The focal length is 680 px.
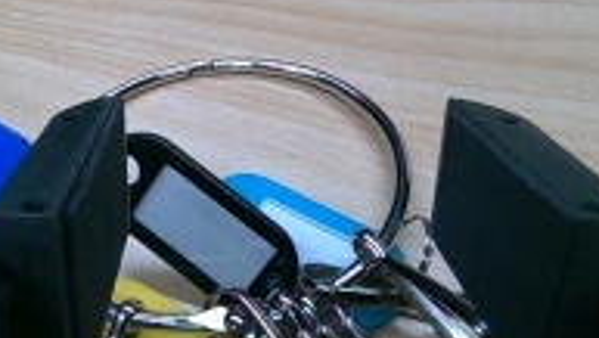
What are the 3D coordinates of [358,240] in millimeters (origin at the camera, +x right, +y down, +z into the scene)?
(11, 14, 135)

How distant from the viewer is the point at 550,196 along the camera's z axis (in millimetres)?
80

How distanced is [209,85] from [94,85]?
0.106 feet

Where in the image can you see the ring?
[271,106]

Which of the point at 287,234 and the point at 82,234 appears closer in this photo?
the point at 82,234

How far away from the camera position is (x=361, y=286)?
129 mm

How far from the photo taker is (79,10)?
20.3cm

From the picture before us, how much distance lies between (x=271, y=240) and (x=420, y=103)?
0.212ft

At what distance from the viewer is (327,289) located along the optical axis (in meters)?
0.127

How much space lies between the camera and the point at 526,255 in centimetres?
8.5

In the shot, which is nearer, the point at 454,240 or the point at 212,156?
the point at 454,240

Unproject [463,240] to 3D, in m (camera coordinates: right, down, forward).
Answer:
(0.023, 0.010, 0.099)

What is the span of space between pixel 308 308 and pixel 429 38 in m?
0.098

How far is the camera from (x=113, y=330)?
0.416ft

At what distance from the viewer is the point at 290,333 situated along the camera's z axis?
0.410ft

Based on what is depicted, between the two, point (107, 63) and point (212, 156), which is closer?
point (212, 156)

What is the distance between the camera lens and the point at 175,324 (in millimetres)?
124

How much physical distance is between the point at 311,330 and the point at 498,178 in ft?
0.164
